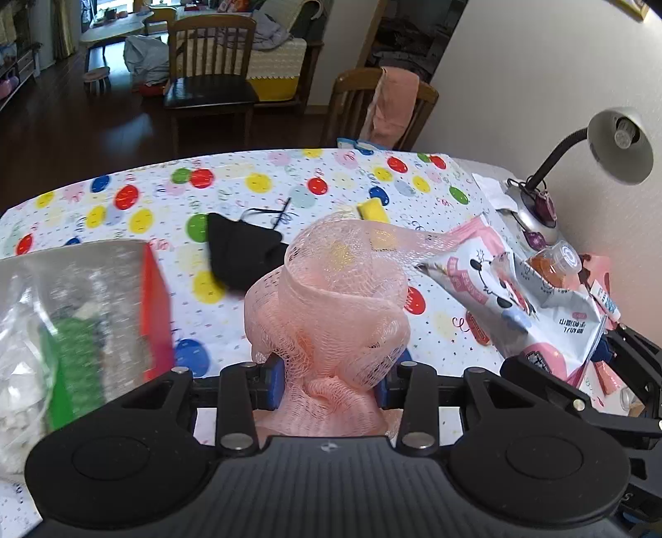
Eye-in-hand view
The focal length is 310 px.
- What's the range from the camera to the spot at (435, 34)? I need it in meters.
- approximately 2.34 m
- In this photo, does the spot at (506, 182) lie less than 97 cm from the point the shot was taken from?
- yes
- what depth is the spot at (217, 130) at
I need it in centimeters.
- approximately 154 cm
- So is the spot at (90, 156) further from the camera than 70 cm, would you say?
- yes
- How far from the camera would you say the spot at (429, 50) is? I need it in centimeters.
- approximately 241 cm
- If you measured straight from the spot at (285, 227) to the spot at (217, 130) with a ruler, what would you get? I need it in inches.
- approximately 58 in
